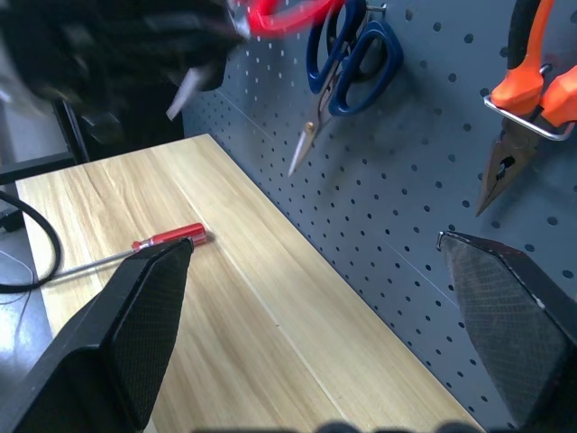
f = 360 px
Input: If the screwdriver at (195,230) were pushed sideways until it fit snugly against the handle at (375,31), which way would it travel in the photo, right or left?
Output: right
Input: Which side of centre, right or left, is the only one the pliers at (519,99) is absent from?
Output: left
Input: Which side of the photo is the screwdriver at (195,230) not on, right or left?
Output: right
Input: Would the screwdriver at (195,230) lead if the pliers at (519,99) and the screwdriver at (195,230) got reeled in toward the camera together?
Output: no
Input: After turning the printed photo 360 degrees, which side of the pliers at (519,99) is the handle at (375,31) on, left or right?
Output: left
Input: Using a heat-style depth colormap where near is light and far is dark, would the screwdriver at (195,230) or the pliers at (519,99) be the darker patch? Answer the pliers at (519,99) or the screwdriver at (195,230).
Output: the screwdriver
